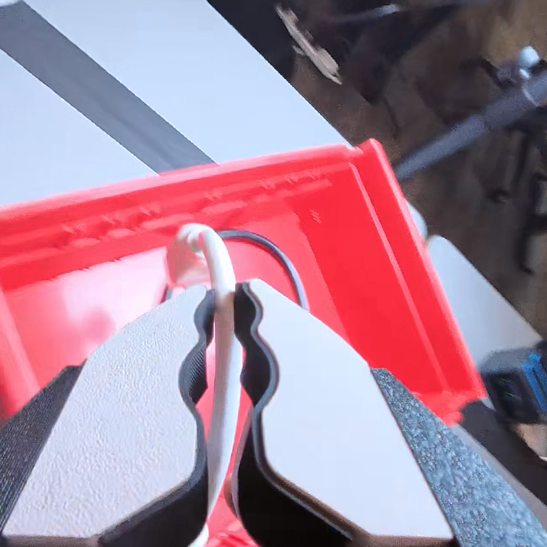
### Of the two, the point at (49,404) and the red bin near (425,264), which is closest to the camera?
The point at (49,404).

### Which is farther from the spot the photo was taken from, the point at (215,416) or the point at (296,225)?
The point at (296,225).

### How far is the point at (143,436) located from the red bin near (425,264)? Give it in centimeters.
About 32.3 cm.

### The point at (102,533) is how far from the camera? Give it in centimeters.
About 5.8 cm.

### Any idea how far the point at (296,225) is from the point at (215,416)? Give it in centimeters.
About 31.4 cm.

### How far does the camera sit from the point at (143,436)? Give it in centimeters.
About 7.3 cm.

